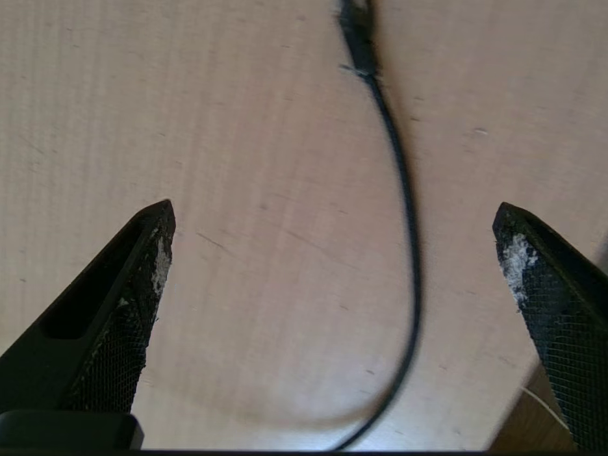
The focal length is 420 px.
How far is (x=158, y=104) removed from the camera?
20.6 cm

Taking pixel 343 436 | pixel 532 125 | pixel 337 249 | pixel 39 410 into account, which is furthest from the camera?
pixel 343 436

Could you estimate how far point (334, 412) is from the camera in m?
0.244

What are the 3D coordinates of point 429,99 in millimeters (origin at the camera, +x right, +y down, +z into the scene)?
(53, -54, 181)

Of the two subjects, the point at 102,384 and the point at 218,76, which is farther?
the point at 218,76

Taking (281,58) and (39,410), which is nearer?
(39,410)

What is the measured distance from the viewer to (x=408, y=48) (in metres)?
0.176

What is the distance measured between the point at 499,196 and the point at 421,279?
2.07 inches

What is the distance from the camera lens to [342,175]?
199 mm

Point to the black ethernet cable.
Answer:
(412, 227)

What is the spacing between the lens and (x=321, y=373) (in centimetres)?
23.7

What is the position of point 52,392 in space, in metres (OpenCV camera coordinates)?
(-0.036, 0.024, 0.060)

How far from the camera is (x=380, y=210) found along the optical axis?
0.659 ft

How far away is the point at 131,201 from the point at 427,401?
19.3 centimetres

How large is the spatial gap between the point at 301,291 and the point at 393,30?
0.426 ft

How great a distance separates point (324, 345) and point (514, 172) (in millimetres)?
128

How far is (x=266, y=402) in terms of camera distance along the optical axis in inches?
9.89

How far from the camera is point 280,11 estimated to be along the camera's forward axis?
0.181 m
